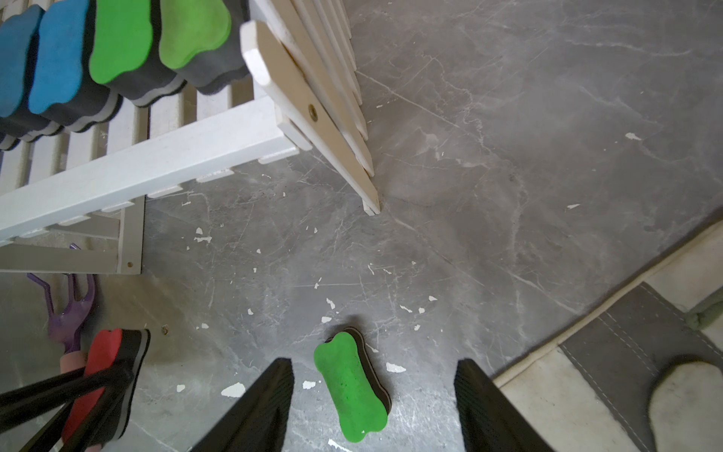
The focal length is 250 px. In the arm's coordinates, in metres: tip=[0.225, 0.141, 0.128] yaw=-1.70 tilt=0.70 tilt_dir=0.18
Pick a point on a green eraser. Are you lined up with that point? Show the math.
Green eraser: pixel (350, 379)
Going straight down, the gripper lands at: (407, 323)
Error right in the picture ≈ -0.043 m
Error up in the picture ≈ -0.038 m
Picture right, in the arm's axes = (cos(yaw), sin(yaw)) = (cos(-1.70), sin(-1.70)) = (-0.129, -0.992)
Picture up, in the arm's axes = (-sin(yaw), cos(yaw)) = (0.992, -0.129)
Move = error right × picture right + error up × picture up = -0.043 × (-0.129, -0.992) + (-0.038) × (0.992, -0.129) = (-0.032, 0.048) m
Target = tip + move = (0.225, 0.141) + (-0.032, 0.048) = (0.193, 0.189) m
Distance to move = √((-0.032)² + 0.048²) = 0.058 m
Lined up (within 0.02 m)? 0.058 ≥ 0.02, so no
